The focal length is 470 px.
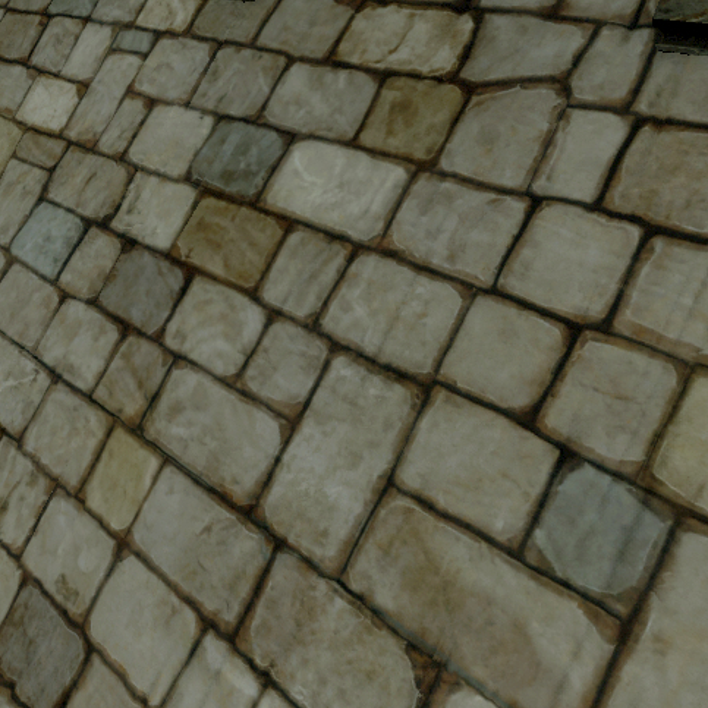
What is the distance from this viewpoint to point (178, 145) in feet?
7.22

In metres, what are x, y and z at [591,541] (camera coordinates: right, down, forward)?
(0.64, 0.50, 1.27)

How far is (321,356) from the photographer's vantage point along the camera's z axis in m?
1.69

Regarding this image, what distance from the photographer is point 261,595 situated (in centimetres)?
157

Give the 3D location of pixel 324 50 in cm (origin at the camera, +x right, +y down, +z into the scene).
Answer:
(-13, -131, 199)

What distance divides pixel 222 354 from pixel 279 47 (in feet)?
4.67

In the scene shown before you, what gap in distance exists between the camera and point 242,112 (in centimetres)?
210

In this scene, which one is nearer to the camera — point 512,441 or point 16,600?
point 512,441

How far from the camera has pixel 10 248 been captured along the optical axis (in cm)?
249

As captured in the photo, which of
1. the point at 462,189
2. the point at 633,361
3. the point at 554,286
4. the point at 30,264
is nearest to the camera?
the point at 633,361

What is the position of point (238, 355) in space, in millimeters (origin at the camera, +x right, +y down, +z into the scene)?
(-446, 4, 1818)

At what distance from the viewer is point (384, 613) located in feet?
4.67

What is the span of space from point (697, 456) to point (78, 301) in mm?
2466

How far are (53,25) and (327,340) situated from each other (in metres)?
2.85

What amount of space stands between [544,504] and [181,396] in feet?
4.49

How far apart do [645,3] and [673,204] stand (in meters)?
0.74

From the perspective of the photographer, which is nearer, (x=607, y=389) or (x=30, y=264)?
(x=607, y=389)

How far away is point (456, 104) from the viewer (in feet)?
5.63

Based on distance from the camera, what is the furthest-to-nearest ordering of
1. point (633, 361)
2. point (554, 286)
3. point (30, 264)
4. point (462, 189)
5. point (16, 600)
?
point (30, 264)
point (16, 600)
point (462, 189)
point (554, 286)
point (633, 361)

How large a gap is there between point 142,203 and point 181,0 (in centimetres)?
118

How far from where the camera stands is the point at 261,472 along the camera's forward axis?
5.53 ft

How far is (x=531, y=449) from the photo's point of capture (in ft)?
4.50
